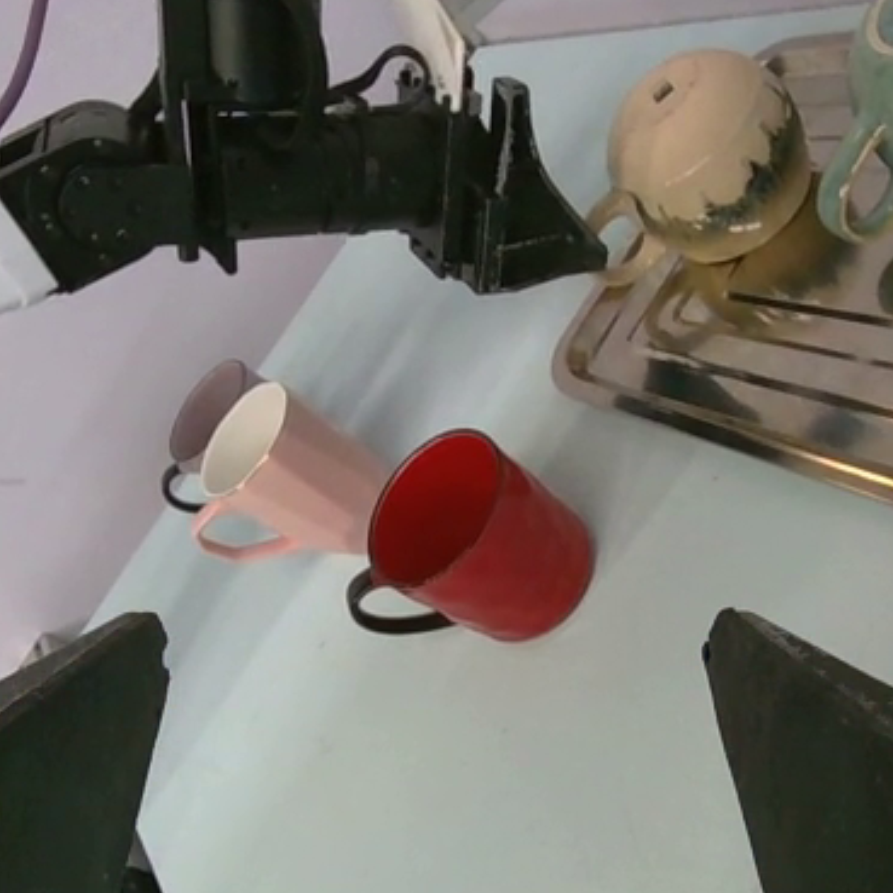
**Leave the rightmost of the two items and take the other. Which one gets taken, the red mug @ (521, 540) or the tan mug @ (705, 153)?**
the red mug

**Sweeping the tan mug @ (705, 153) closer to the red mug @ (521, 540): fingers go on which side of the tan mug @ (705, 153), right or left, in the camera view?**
right

